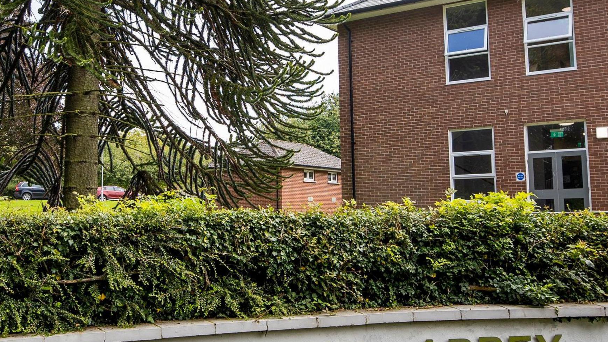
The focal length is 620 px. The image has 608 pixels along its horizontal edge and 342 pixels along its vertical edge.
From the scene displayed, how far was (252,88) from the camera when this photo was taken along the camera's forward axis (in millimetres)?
8401

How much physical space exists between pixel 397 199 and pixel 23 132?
28.0ft

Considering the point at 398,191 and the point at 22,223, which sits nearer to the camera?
the point at 22,223

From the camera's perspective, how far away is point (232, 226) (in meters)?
5.33

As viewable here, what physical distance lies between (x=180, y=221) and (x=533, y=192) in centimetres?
1049

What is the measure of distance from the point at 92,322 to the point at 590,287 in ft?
14.1

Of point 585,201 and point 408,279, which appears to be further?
point 585,201

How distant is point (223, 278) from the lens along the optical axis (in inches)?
207

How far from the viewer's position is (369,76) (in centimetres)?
1607

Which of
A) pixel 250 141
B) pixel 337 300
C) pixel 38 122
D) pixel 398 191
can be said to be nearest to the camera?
pixel 337 300

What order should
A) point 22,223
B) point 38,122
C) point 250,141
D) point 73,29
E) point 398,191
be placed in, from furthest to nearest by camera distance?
1. point 398,191
2. point 38,122
3. point 250,141
4. point 73,29
5. point 22,223

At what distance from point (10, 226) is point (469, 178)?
1162 centimetres

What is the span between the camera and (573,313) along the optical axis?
5446 millimetres

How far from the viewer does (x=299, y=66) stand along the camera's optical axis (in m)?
8.55

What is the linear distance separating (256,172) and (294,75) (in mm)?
1613

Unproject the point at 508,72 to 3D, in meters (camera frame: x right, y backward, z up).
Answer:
(4.76, -14.21, 2.30)

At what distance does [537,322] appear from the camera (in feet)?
18.2

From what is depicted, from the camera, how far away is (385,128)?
15727mm

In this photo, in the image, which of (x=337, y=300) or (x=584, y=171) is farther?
(x=584, y=171)

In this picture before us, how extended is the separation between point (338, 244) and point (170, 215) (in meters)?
1.50

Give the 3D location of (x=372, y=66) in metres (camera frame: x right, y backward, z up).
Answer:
(1.79, -16.02, 2.74)

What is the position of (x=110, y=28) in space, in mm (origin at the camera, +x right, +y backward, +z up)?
(-2618, -8464, 1956)

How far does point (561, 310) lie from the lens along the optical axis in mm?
5467
